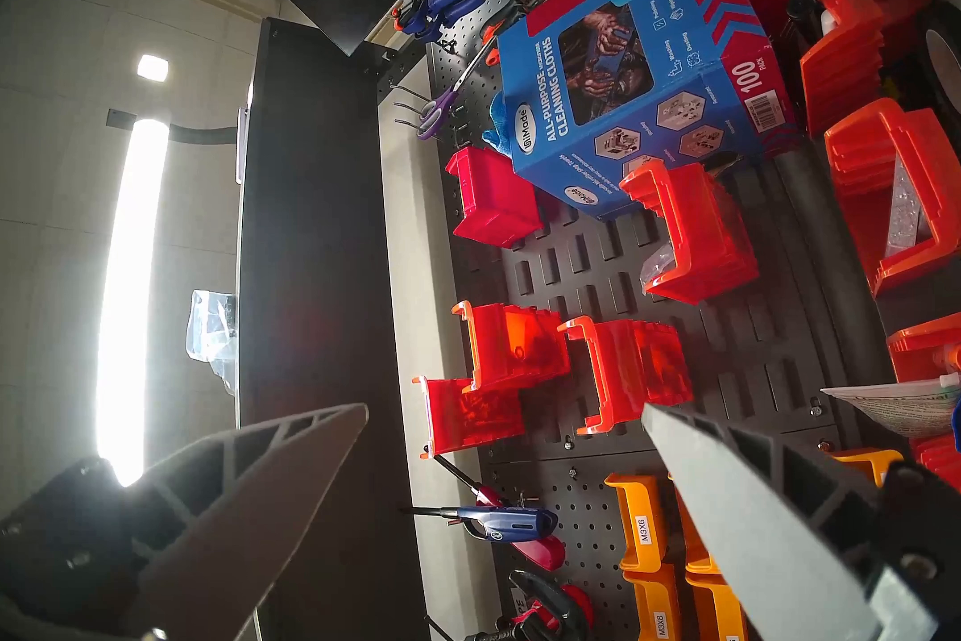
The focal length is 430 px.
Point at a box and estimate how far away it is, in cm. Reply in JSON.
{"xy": [648, 58], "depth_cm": 33.5}
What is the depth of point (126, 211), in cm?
71.7
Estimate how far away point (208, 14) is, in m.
2.088
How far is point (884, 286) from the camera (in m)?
0.286
